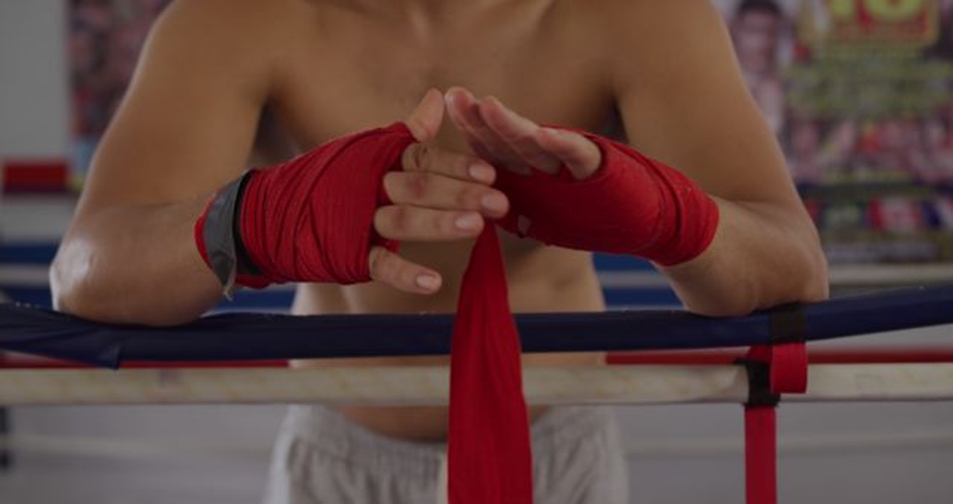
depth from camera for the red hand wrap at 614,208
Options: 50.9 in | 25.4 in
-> 50.9 in
